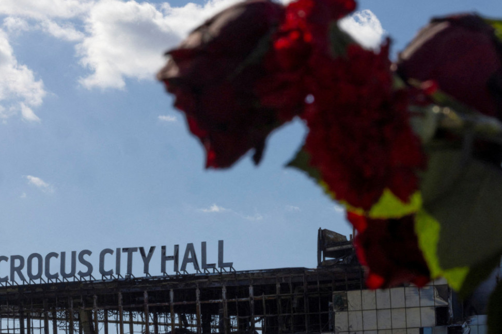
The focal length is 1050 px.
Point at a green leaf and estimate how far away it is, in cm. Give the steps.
Location: (381, 205)
Opposite edges: (288, 162), (413, 213)
Apparent size = sqrt((413 - 288)^2 + (213 - 162)^2) = 135 px
Actual size ≈ 5.0 cm
Distance from the camera = focal length * actual size / apparent size = 1050 * 5.0 / 135 = 38.9 cm
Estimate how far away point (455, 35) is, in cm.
39.1
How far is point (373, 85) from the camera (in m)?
0.363
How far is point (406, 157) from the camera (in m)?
0.355
